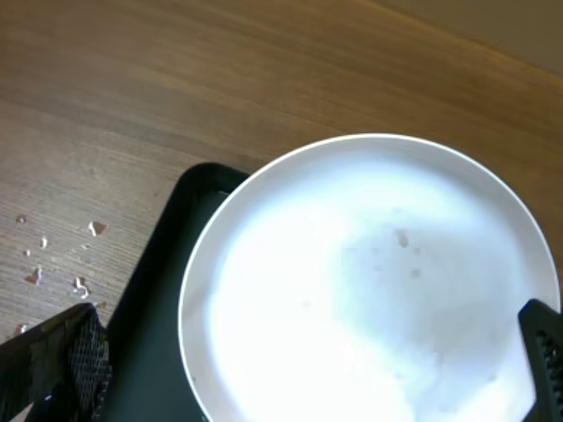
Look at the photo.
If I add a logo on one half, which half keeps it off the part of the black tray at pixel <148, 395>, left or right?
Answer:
Right
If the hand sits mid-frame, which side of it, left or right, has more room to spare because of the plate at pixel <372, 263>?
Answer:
Left
